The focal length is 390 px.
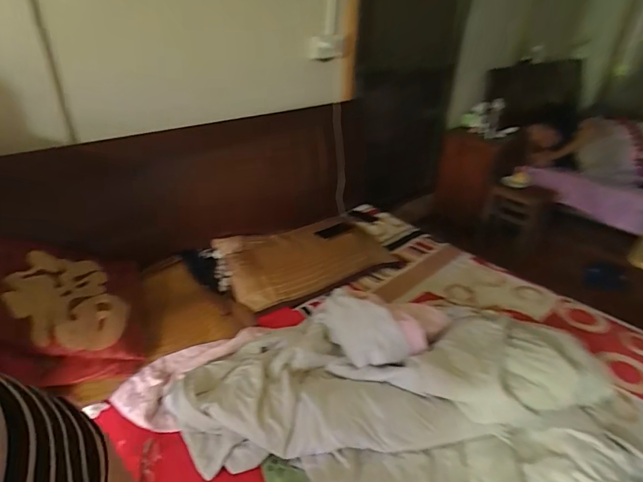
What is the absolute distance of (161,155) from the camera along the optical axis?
4.318 ft

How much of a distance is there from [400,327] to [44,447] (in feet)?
3.037

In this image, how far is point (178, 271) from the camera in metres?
1.278

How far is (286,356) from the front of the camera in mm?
978

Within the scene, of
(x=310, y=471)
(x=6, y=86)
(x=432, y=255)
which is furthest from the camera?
(x=432, y=255)

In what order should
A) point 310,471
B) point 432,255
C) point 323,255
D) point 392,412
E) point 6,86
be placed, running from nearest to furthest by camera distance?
1. point 310,471
2. point 392,412
3. point 6,86
4. point 323,255
5. point 432,255

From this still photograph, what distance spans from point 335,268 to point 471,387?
25.57 inches

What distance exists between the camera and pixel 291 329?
1172 millimetres

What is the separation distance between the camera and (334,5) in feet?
7.769

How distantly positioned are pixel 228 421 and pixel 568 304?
1272 millimetres

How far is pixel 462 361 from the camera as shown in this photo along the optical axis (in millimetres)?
959

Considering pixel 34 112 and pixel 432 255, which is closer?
pixel 34 112

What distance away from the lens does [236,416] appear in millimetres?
869

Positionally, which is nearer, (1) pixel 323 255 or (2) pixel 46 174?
(2) pixel 46 174

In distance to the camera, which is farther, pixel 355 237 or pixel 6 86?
pixel 355 237

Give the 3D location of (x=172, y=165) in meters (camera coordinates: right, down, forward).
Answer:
(-0.518, -0.262, 1.356)

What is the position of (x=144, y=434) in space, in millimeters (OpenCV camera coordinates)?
(-405, 443, 890)

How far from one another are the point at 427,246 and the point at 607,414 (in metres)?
0.878

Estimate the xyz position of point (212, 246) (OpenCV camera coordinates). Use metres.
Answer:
(-0.409, 0.021, 1.462)

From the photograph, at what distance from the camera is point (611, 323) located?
135.0 cm

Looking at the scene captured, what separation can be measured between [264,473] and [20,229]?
0.910m

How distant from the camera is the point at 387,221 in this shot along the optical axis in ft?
6.177

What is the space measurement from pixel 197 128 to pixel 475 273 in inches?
46.88
